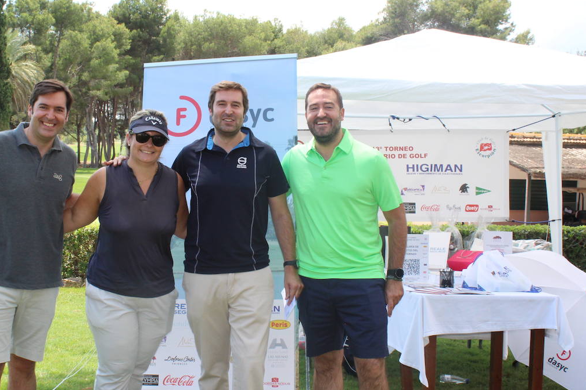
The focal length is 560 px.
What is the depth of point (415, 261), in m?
4.098
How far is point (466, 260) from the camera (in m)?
4.246
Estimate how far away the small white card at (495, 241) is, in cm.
454.7
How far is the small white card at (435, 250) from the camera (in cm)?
433.6
